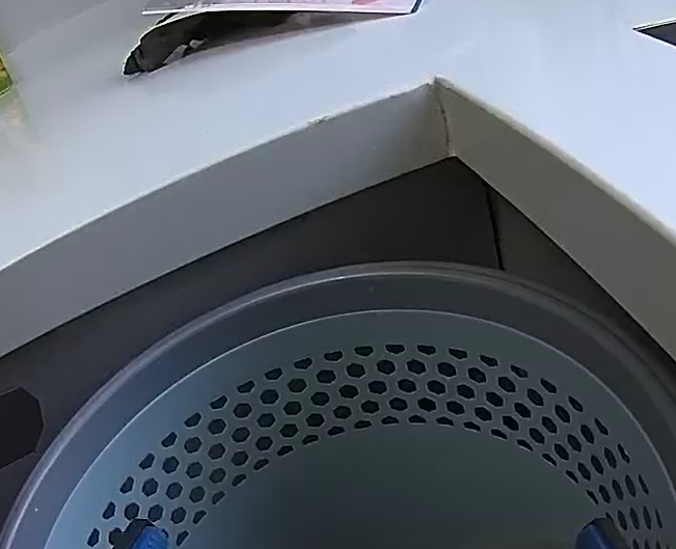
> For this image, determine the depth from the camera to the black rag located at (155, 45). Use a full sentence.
The camera is 41.5 centimetres from the black rag located at (155, 45).
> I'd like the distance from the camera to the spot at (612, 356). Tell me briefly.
Looks like 19.5 centimetres.
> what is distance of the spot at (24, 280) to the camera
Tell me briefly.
I'd say 24.2 centimetres.
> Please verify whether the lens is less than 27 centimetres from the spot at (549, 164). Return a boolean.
true
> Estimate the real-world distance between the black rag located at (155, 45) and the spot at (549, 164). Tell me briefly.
It's about 32.6 centimetres.
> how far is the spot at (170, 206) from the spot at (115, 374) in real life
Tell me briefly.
It's about 9.1 centimetres.
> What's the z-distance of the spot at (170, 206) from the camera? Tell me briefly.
The camera is 24.7 centimetres from the spot at (170, 206).
